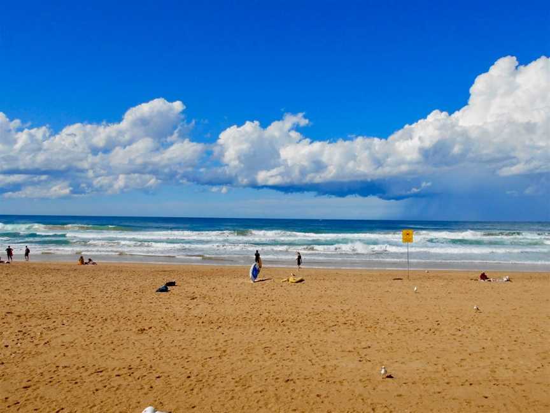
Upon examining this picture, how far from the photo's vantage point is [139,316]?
10.3 meters

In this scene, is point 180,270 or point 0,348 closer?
point 0,348

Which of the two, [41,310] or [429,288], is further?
[429,288]

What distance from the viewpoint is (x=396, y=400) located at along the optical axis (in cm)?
571

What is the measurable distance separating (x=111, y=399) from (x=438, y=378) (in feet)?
16.4

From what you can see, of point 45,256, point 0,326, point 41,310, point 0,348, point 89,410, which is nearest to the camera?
point 89,410

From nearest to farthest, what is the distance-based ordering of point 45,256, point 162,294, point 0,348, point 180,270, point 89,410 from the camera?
point 89,410
point 0,348
point 162,294
point 180,270
point 45,256

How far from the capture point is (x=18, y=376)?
6441 mm

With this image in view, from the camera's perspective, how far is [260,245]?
37.9 meters

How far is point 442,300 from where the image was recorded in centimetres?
1271

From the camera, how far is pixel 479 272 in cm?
2164

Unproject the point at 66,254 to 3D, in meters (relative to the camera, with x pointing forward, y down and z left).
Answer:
(29.84, 3.58, 15.54)

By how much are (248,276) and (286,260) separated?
26.4ft

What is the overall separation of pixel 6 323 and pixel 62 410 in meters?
5.24

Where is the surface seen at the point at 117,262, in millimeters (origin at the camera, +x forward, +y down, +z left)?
(25078, 3528, 9867)

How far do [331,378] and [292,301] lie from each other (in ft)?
19.2

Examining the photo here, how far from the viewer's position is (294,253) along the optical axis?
102ft

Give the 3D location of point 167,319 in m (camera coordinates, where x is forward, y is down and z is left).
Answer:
(9.99, 2.82, 2.68)

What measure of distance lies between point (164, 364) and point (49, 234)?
2002 inches

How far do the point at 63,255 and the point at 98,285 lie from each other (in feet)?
55.4

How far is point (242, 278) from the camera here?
17750mm

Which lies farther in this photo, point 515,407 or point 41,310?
point 41,310

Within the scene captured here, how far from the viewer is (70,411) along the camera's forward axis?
537 centimetres
